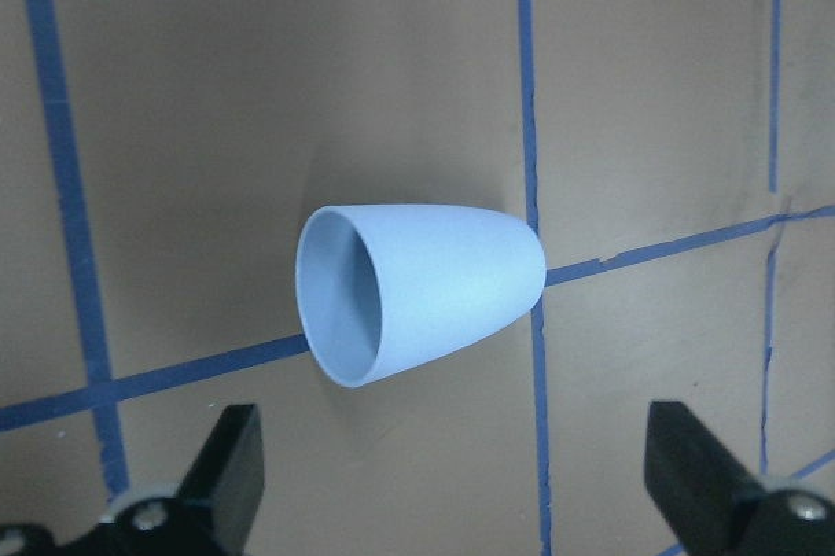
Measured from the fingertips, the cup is 10.1 cm away.
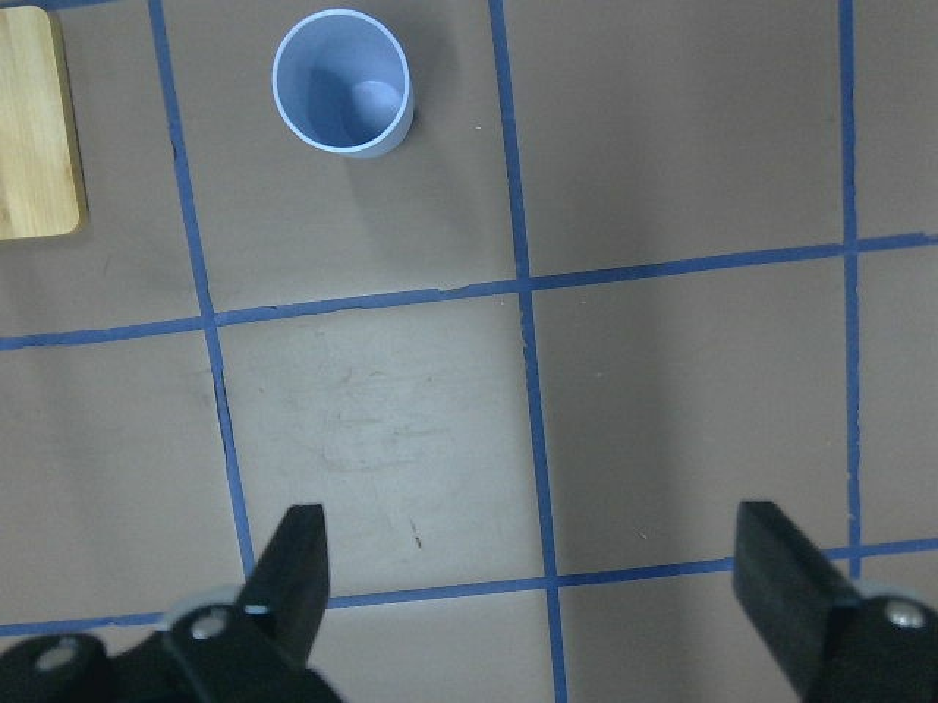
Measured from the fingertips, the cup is 40.6 cm away.
